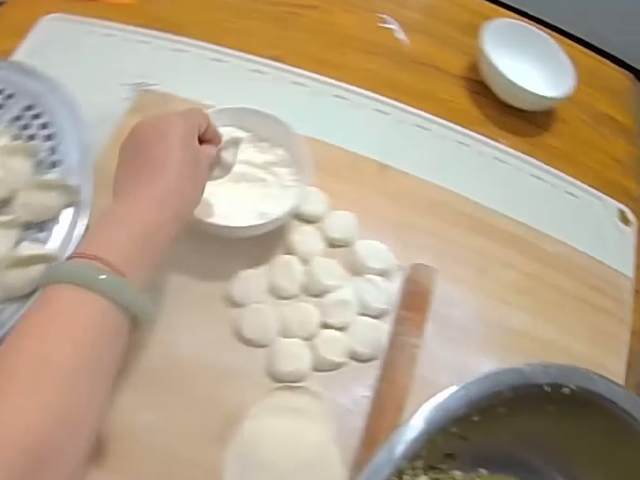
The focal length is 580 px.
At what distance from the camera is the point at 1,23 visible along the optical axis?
2.203 feet

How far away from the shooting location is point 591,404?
1.325 feet

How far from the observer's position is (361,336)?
1.663 feet

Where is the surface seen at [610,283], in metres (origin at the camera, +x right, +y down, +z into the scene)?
(0.337, 0.036, 0.595)

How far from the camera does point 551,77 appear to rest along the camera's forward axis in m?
0.73

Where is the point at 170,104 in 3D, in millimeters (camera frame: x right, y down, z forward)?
(-159, -152, 607)

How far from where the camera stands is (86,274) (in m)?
0.31

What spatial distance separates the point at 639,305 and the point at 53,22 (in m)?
0.81

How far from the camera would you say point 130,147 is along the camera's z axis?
381mm

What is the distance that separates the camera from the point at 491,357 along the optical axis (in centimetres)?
52.6

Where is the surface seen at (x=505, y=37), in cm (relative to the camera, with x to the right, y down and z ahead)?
(31.3, -32.7, 85.6)

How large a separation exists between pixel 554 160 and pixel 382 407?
402mm

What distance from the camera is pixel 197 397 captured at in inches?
18.32

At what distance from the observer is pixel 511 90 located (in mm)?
646
